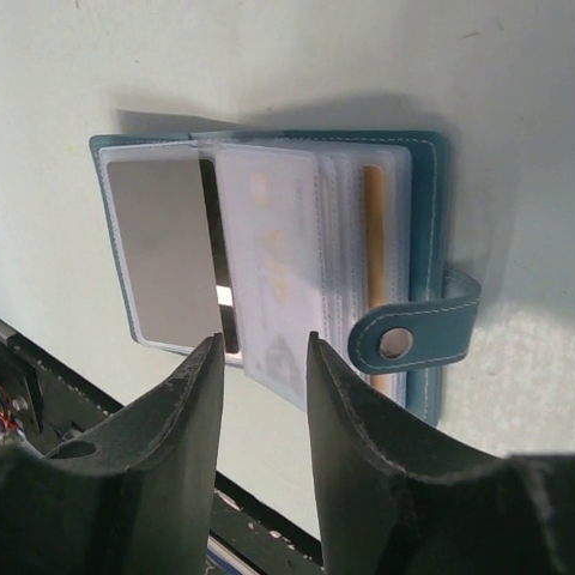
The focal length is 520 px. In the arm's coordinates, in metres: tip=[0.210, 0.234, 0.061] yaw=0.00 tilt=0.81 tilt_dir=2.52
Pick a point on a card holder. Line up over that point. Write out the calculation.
Card holder: at (295, 170)
Spot straight below the gripper: (317, 312)
Offset right in the picture ≈ -0.011 m
Offset up in the picture ≈ 0.045 m
Picture right, in the arm's axes = (cos(yaw), sin(yaw)) = (cos(0.00), sin(0.00)) = (1.000, 0.000)
Picture up, in the arm's axes = (-sin(yaw), cos(yaw)) = (0.000, 1.000)
Move = offset right × picture right + offset up × picture up = -0.011 × (1.000, 0.000) + 0.045 × (0.000, 1.000) = (-0.011, 0.045) m
Goal = tip + move = (0.210, 0.234) + (-0.011, 0.045) = (0.199, 0.279) m
Distance to move = √((-0.011)² + 0.045²) = 0.046 m
Lined up before the move (within 0.02 m)? 0.046 ≥ 0.02, so no
